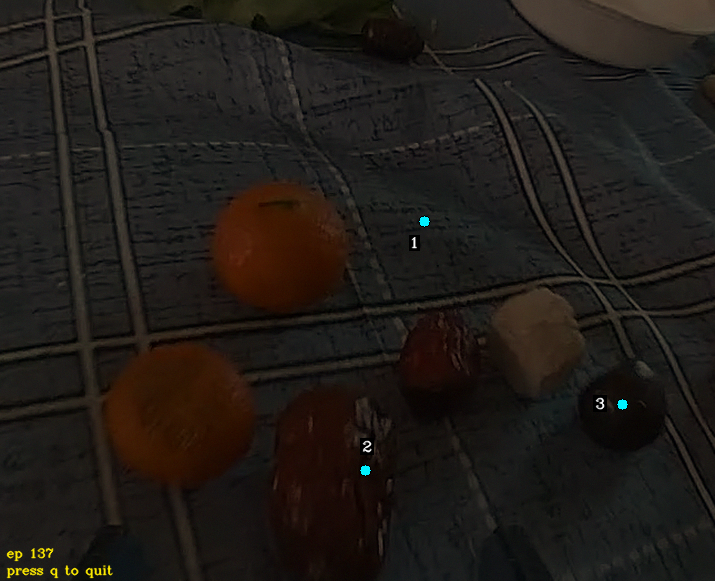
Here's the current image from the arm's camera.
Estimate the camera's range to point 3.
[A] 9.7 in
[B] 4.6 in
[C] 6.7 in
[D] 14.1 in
C
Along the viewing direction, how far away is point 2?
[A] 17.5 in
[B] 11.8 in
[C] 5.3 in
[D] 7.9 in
C
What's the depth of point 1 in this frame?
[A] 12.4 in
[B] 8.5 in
B
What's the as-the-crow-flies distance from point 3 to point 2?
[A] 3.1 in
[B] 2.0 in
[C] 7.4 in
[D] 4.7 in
A
